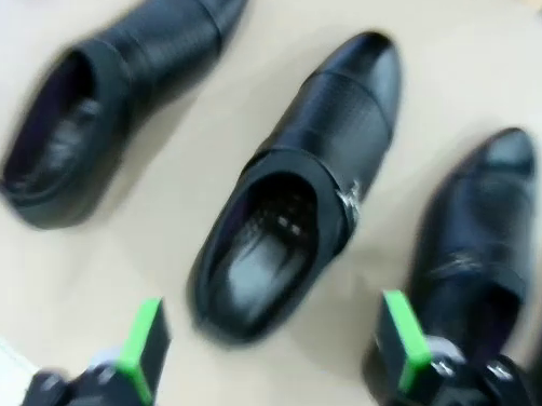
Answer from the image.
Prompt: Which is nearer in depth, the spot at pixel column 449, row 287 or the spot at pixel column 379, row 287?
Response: Going with the spot at pixel column 449, row 287.

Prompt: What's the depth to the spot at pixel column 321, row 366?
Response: It's 30.3 cm away.

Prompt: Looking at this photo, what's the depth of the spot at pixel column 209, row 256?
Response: Close to 22.4 cm.

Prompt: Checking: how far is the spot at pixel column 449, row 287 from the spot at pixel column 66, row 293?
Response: It comes to 29.9 cm.

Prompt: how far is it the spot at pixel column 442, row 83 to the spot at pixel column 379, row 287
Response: My estimate is 19.3 cm.

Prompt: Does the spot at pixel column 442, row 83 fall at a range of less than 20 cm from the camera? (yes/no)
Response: No

